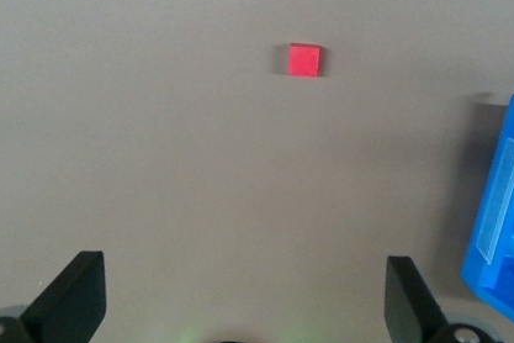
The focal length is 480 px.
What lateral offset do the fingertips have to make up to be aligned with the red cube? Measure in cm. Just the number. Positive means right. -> +4.2
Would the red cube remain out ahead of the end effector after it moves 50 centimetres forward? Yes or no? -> No
